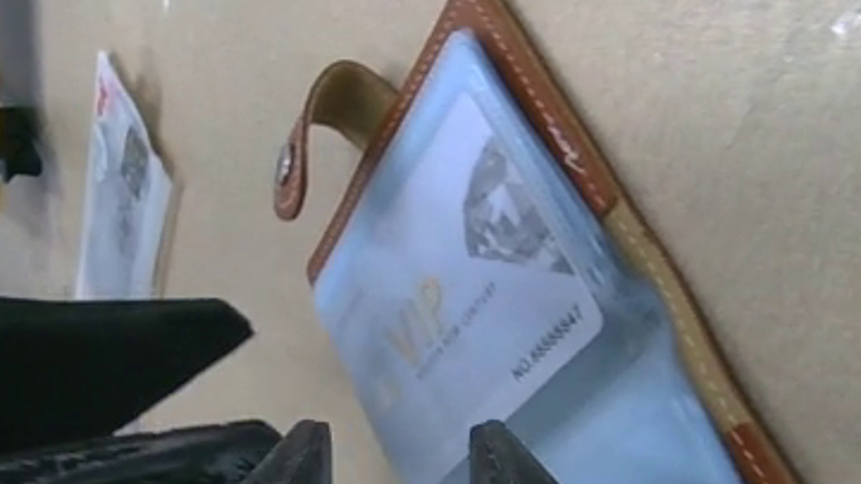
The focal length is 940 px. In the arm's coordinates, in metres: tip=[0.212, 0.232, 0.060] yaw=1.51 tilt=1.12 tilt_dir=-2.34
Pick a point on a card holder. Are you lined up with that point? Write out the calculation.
Card holder: at (351, 101)
Spot straight below the gripper: (580, 395)
Offset right in the picture ≈ -0.075 m
Offset up in the picture ≈ 0.051 m
Picture right, in the arm's axes = (cos(yaw), sin(yaw)) = (cos(1.51), sin(1.51)) = (0.061, 0.998)
Picture up, in the arm's axes = (-sin(yaw), cos(yaw)) = (-0.998, 0.061)
Move = offset right · picture right + offset up · picture up = -0.075 · (0.061, 0.998) + 0.051 · (-0.998, 0.061) = (-0.055, -0.072) m
Target = tip + move = (0.212, 0.232) + (-0.055, -0.072) = (0.157, 0.160) m
Distance to move = √((-0.055)² + (-0.072)²) = 0.091 m
Lined up (within 0.02 m)? 0.091 ≥ 0.02, so no
